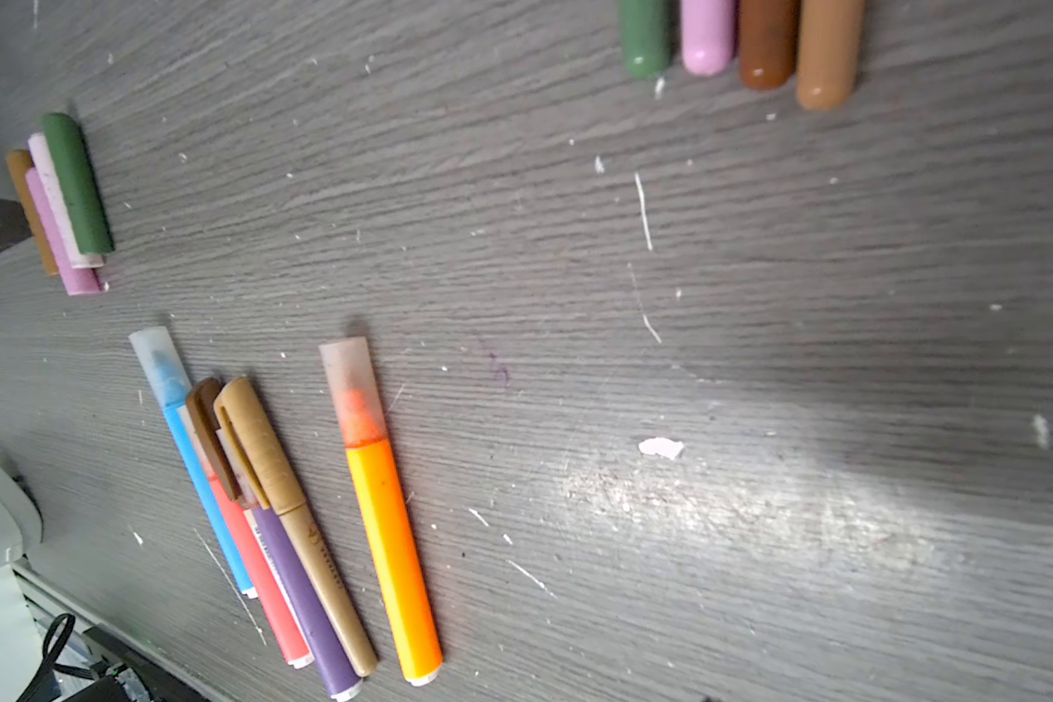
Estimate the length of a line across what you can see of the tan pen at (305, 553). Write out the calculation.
Physical size: about 13.5 cm
Edge pixels: (225, 385), (363, 676)
Size in the image = sqrt((363 - 225)^2 + (676 - 385)^2) = 322 px
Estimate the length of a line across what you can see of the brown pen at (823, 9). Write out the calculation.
Physical size: about 1.1 cm
Edge pixels: (801, 7), (863, 13)
Size in the image = sqrt((863 - 801)^2 + (13 - 7)^2) = 62 px
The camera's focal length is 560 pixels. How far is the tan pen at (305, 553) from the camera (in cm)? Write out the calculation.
Distance from the camera = focal length * physical size / size in the image = 560 * 13.5 / 322 = 23.5 cm
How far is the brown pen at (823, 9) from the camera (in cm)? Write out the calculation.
Distance from the camera = focal length * physical size / size in the image = 560 * 1.1 / 62 = 9.9 cm
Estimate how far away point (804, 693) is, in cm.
15.1
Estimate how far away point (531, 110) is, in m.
0.14
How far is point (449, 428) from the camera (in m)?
0.19
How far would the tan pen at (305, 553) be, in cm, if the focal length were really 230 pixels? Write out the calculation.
Distance from the camera = focal length * physical size / size in the image = 230 * 13.5 / 322 = 9.6 cm
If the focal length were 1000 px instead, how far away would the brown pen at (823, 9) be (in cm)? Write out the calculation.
Distance from the camera = focal length * physical size / size in the image = 1000 * 1.1 / 62 = 17.7 cm
